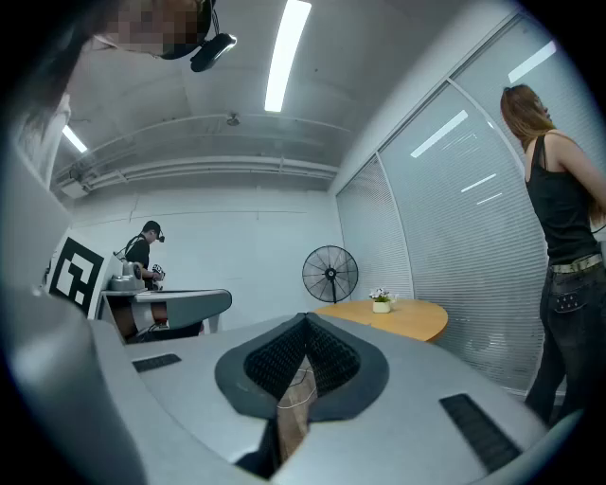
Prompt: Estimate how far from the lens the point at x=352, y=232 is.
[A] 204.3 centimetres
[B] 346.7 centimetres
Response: A

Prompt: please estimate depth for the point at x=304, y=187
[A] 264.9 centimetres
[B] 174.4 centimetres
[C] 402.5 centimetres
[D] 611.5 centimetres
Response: A

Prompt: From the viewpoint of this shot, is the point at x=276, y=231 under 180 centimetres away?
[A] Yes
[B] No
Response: B

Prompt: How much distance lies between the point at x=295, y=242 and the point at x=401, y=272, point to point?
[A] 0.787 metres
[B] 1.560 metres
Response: B

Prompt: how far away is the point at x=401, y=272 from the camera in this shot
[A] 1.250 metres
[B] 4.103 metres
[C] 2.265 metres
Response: A

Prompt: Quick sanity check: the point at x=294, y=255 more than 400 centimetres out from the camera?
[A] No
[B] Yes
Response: A

